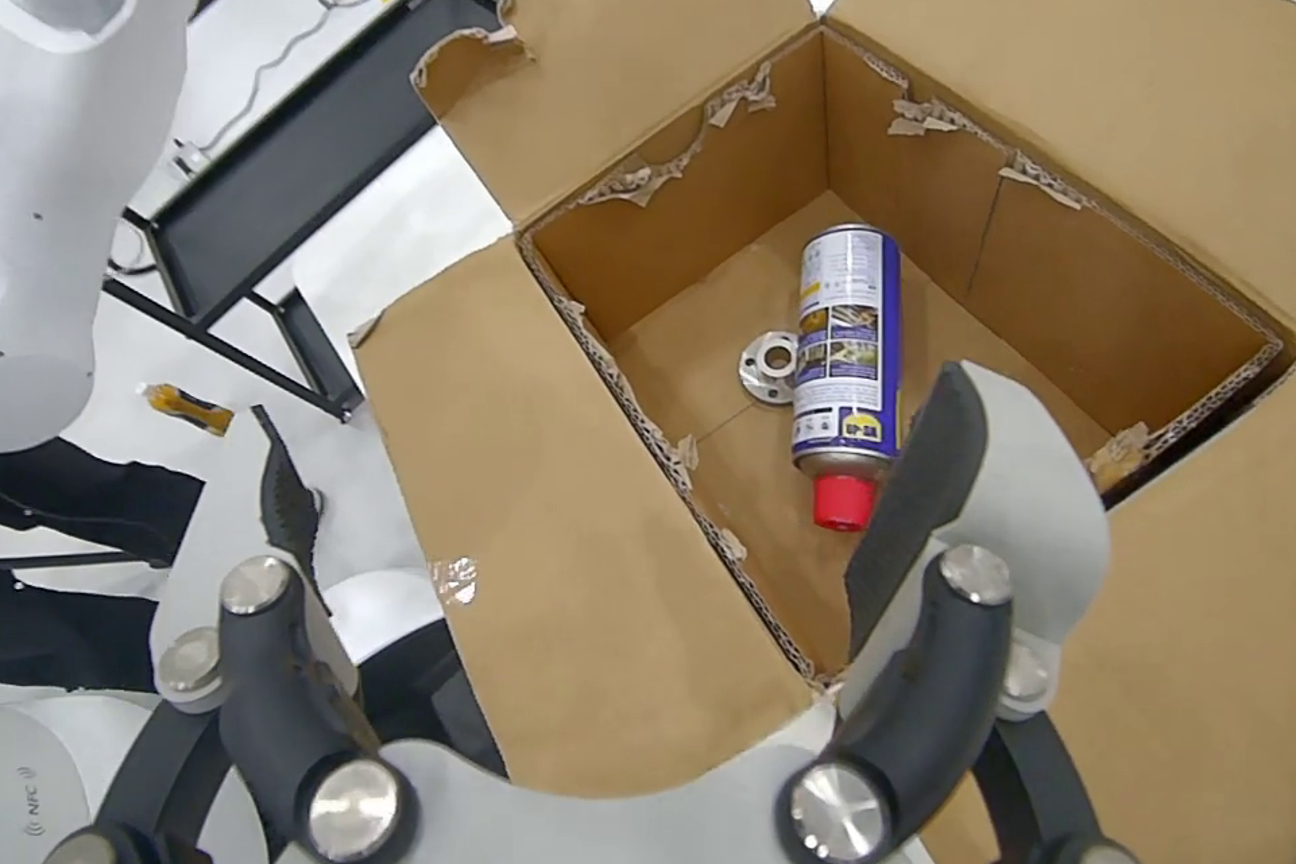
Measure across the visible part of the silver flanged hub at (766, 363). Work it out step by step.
Real size: about 5.1 cm
Edges: (764, 402), (769, 332)
Size in the image = sqrt((769 - 764)^2 + (402 - 332)^2) = 70 px
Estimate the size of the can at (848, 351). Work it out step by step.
Real size: about 19.7 cm
Edges: (842, 530), (853, 224)
Size in the image = sqrt((853 - 842)^2 + (530 - 224)^2) = 306 px
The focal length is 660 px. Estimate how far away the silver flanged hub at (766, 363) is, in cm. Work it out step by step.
Depth = focal length * real size / size in the image = 660 * 5.1 / 70 = 48.1 cm
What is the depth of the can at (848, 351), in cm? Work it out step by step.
Depth = focal length * real size / size in the image = 660 * 19.7 / 306 = 42.5 cm
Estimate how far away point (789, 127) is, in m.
0.459
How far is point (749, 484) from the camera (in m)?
0.452
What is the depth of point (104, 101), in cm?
37.5
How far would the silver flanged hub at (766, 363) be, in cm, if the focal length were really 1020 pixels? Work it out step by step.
Depth = focal length * real size / size in the image = 1020 * 5.1 / 70 = 74.3 cm
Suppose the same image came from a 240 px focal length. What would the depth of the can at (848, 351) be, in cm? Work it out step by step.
Depth = focal length * real size / size in the image = 240 * 19.7 / 306 = 15.5 cm
